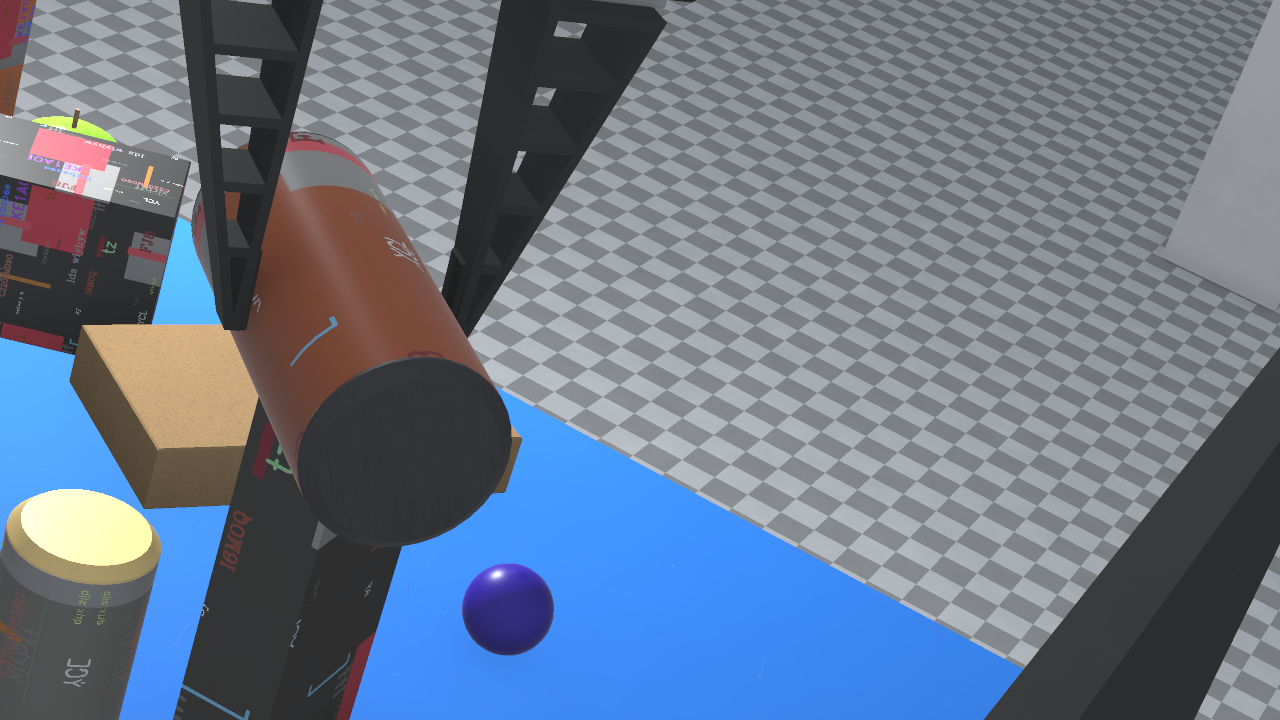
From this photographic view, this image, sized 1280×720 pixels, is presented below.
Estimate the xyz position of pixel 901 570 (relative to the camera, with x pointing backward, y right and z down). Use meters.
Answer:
(-2.689, 0.263, 0.212)

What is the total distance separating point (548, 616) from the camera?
3.762 feet

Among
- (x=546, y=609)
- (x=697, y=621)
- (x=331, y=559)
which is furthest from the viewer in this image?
(x=697, y=621)

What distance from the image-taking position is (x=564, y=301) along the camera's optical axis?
117.44 inches

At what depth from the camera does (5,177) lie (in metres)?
1.223

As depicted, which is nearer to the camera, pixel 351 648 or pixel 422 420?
pixel 422 420

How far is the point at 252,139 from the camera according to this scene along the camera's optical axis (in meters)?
0.664

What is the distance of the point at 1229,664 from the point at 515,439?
5.334ft

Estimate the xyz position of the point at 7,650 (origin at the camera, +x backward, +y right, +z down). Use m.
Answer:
(-0.914, -0.216, 0.099)

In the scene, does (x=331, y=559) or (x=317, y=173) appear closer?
(x=317, y=173)

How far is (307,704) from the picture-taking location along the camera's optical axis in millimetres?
1029

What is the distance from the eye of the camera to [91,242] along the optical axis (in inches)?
48.82

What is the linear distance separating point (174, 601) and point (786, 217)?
2.289 m

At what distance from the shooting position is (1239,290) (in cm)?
357.2

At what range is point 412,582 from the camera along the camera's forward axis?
3.897 ft

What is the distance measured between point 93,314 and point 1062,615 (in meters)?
1.627

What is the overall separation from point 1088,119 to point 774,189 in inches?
30.59
